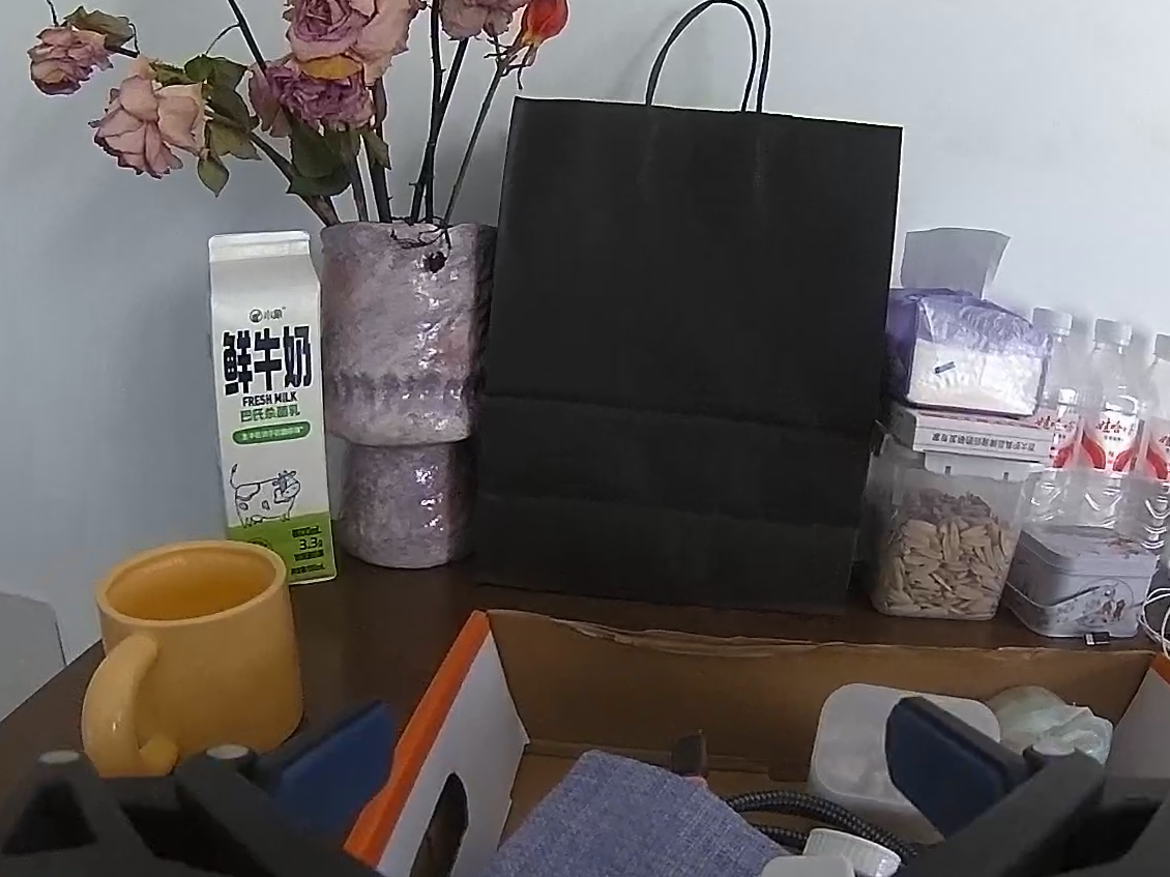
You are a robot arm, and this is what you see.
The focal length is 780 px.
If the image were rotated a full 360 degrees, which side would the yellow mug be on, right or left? Left.
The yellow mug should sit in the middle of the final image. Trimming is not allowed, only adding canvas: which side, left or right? Left.
